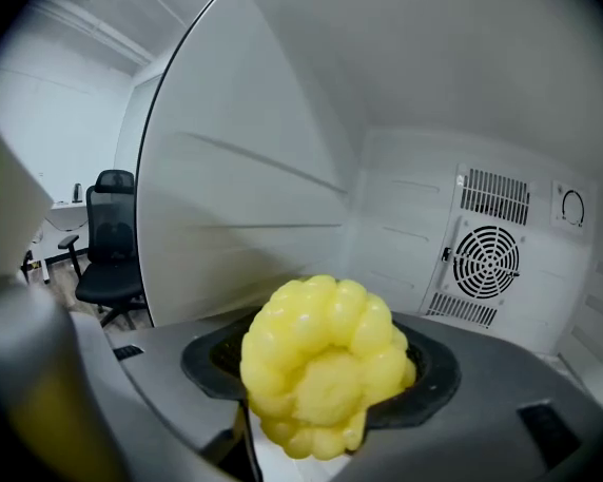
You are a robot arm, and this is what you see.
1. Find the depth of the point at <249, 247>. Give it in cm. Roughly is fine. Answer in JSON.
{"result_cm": 10}
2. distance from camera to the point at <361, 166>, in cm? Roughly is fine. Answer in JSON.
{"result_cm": 18}
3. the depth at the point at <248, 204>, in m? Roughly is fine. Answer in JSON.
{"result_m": 0.09}
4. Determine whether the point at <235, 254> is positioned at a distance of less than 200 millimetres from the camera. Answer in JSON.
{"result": true}
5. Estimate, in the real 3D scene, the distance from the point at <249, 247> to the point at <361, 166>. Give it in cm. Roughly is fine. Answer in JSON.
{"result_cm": 16}
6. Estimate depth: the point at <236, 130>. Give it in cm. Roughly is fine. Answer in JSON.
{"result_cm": 7}
